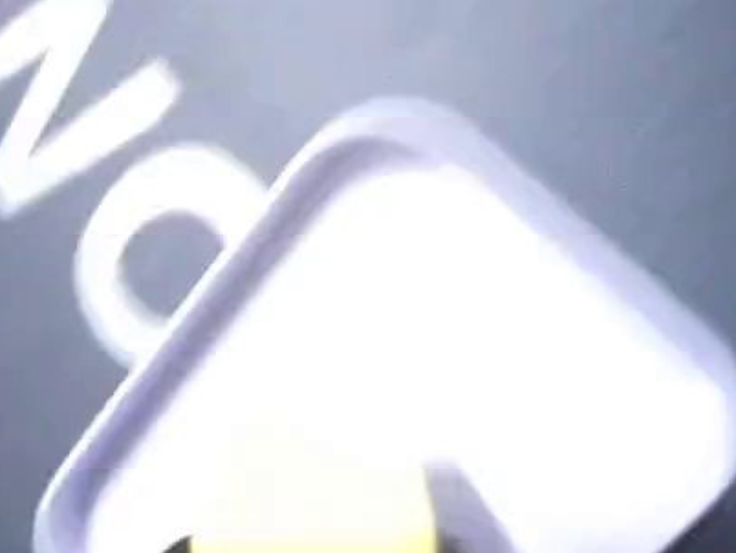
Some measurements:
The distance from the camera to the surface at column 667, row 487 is twelve centimetres.
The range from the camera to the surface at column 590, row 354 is twelve centimetres.
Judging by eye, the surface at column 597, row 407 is twelve centimetres from the camera.
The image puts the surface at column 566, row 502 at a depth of twelve centimetres.
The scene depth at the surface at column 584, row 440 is twelve centimetres.
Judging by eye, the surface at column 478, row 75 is twelve centimetres from the camera.
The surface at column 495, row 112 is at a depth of twelve centimetres.
